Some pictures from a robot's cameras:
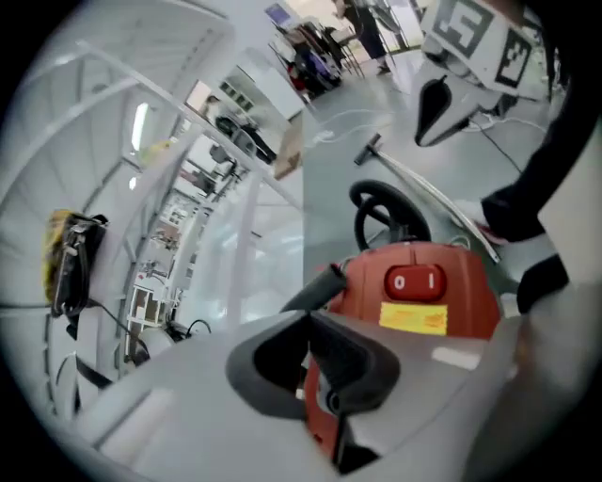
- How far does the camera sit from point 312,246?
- 73.4 cm
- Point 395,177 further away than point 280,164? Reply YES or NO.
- NO
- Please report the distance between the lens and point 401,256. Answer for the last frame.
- 13.6 cm
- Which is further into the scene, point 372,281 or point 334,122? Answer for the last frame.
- Point 334,122
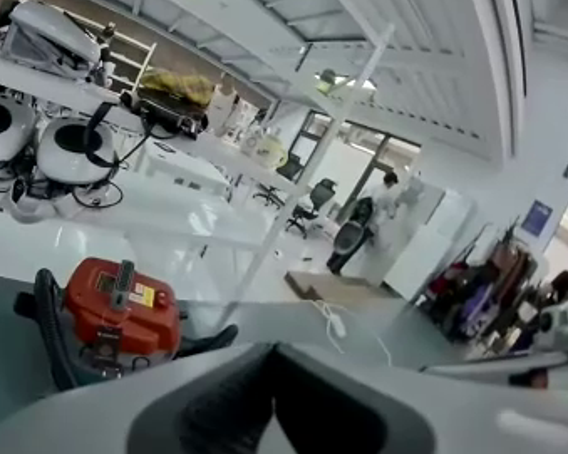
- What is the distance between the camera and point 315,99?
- 103.3 cm
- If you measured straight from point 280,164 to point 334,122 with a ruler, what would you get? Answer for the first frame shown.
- 93.0 cm
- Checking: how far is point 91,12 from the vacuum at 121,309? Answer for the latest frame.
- 573.8 cm
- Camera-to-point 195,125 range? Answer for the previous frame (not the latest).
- 42.1 cm
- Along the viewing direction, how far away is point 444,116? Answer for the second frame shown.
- 338.1 cm
